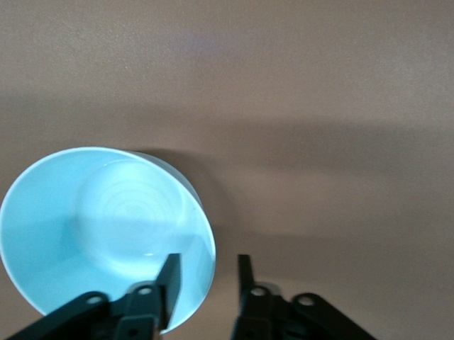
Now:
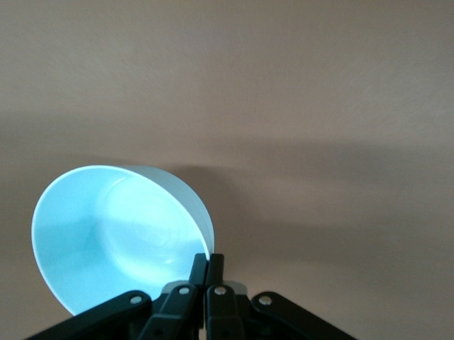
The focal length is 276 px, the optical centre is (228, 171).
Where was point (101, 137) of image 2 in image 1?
[51, 102]
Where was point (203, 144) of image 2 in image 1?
[191, 111]
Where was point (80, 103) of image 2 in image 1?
[18, 54]
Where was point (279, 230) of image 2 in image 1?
[291, 227]
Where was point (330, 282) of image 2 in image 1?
[356, 293]
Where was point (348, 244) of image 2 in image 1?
[381, 245]
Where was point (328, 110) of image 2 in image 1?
[364, 64]
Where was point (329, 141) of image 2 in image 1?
[363, 107]
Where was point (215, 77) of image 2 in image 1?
[206, 15]
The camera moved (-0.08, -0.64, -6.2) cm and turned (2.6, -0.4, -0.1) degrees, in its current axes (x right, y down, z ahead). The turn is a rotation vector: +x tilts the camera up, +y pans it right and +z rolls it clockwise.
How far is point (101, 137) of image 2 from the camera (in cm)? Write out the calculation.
In image 1: (51, 102)
Lens distortion: small
Corrected for the turn = (51, 102) rotated by (-2.6, 0.4, 0.1) degrees = (56, 115)
Disparity in x = 56 - 101 = -45 px
Pixels from centre = 56 - 228 = -172 px
Depth = (focal length * move right - pixels from centre * move ahead) / disparity = (276 * (-0.08) - (-172) * (-6.2)) / (-45) = (-22.08 - 1066.4) / (-45) = -1088.48 / (-45) = 24.2 cm
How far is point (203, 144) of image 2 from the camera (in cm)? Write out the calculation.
In image 1: (191, 111)
Lens distortion: small
Corrected for the turn = (191, 111) rotated by (-2.6, 0.4, 0.1) degrees = (193, 124)
Disparity in y = 124 - 144 = -20 px
Pixels from centre = 124 - 171 = -47 px
Depth = (focal length * move down - pixels from centre * move ahead) / disparity = (276 * (-0.64) - (-47) * (-6.2)) / (-20) = (-176.64 - 291.4) / (-20) = -468.04 / (-20) = 23.4 cm
